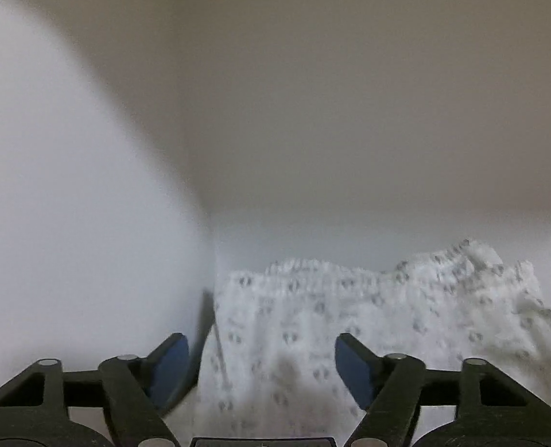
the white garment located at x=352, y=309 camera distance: 8.7 inches
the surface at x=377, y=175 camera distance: 12.6 inches
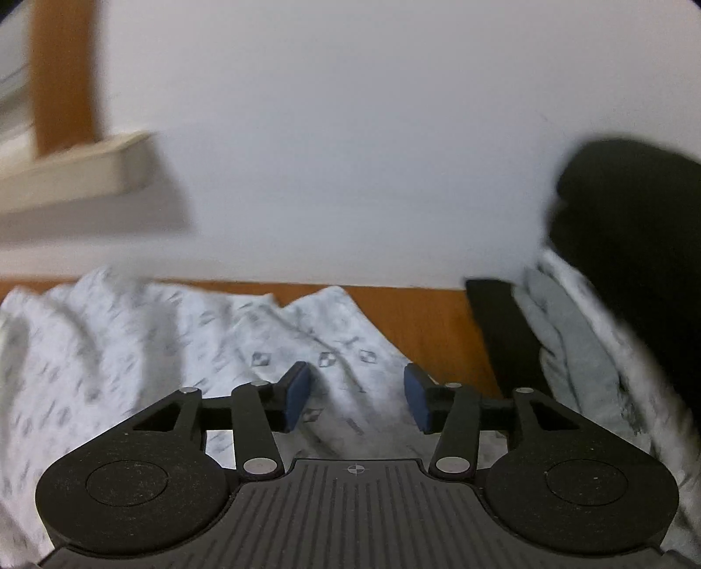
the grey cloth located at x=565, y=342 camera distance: 6.2 inches
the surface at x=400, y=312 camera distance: 8.1 inches
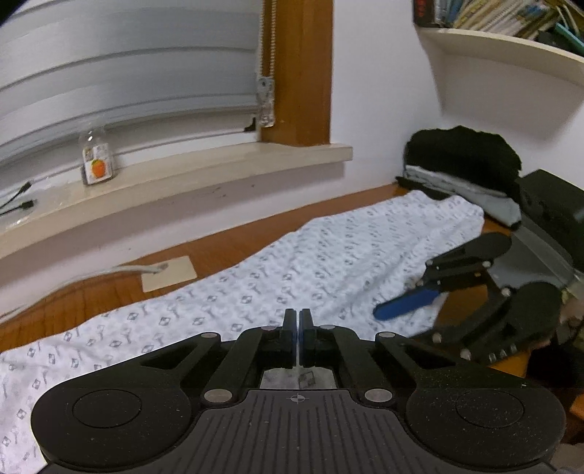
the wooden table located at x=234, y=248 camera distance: 14.4 inches
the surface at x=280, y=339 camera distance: 4.1 inches
